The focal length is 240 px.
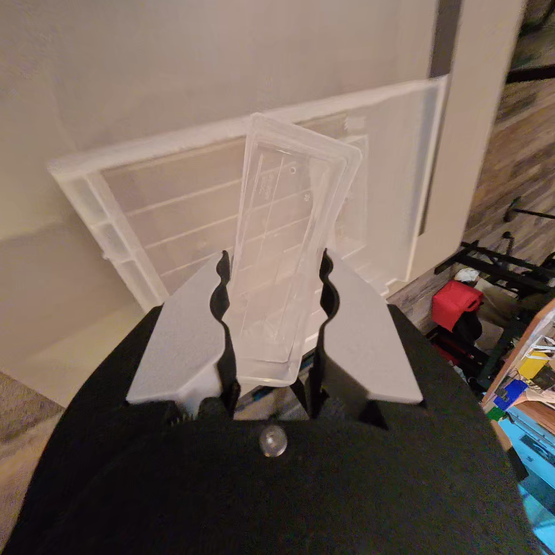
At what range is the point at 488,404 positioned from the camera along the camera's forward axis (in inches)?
92.13

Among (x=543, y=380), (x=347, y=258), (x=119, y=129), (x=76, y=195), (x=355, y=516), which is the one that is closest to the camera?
(x=355, y=516)

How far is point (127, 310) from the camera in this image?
0.839 feet

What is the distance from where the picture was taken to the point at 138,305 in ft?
0.853

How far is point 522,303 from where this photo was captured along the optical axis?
2.007 meters

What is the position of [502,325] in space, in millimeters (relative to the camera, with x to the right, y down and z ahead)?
(2040, 434, 2194)

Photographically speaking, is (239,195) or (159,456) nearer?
(159,456)

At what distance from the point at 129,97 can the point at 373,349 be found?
24.1 cm

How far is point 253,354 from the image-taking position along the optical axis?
0.182 m

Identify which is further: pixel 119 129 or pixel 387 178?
pixel 387 178

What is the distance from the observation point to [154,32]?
17.3 centimetres

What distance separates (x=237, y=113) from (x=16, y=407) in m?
1.340

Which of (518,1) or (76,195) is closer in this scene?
(76,195)

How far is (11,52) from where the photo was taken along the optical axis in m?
0.147

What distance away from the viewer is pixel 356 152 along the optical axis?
0.566 ft

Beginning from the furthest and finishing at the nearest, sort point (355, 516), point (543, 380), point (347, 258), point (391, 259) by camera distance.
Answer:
point (543, 380), point (347, 258), point (391, 259), point (355, 516)

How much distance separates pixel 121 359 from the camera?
70 millimetres

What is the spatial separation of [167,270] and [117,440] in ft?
0.735

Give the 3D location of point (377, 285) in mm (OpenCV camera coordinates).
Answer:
(130, 10, 310)

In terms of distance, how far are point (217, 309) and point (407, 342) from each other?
0.069m

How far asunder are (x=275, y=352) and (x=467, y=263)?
7.911 feet

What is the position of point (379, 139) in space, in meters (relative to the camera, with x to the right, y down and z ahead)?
(0.135, -0.183, 0.315)

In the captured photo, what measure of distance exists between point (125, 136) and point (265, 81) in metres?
0.135
